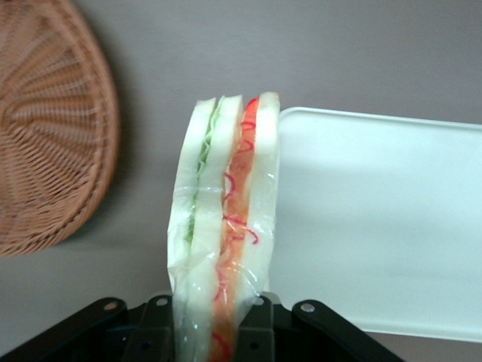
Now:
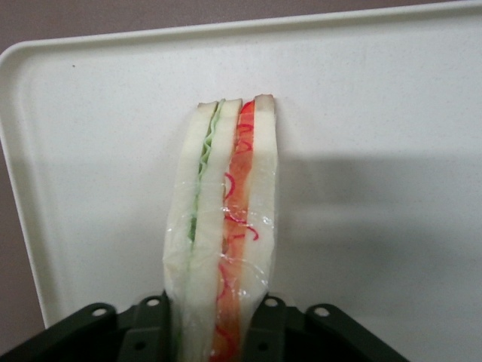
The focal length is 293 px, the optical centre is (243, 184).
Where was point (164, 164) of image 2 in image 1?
[353, 184]
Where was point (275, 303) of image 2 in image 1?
on the gripper
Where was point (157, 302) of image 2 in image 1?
on the gripper
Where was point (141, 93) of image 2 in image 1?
[352, 142]
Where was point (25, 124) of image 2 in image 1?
hidden
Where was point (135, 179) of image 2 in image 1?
[333, 190]
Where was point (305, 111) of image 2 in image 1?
[440, 165]
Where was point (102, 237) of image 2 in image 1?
[299, 223]
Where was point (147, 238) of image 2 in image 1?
[329, 226]
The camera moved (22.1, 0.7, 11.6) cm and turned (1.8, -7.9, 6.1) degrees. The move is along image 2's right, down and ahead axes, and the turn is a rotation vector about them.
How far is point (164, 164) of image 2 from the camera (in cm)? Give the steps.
In image 1: (353, 184)
Lens distortion: small
Without the rotation = (353, 184) rotated by (-1.8, 7.9, -6.1) degrees = (402, 179)
Disparity in x = 402 - 164 = 238 px
Pixels from centre = 402 - 243 = 159 px
Depth = (focal length * move right - pixels from centre * move ahead) / disparity = (293 * 22.1 - 159 * 11.6) / 238 = (6475.3 - 1844.4) / 238 = 4630.9 / 238 = 19.5 cm
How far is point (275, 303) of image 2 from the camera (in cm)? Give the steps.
In image 1: it moves with the camera, so can't triangulate
Estimated depth: about 11.6 cm
